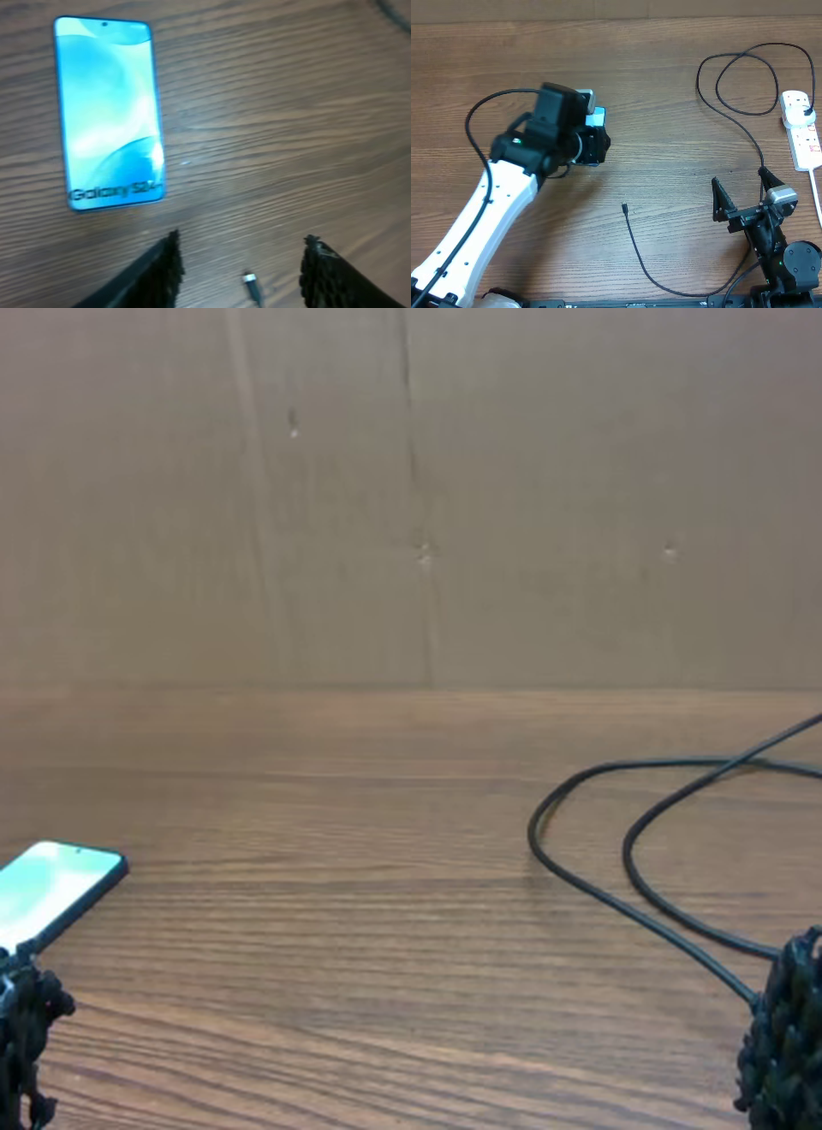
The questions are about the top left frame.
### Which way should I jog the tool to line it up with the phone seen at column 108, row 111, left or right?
left

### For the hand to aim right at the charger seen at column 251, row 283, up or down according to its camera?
down

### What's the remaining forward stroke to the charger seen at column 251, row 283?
0.118m

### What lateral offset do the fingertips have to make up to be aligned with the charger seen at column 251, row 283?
0.006m right

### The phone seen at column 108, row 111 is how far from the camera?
0.225m

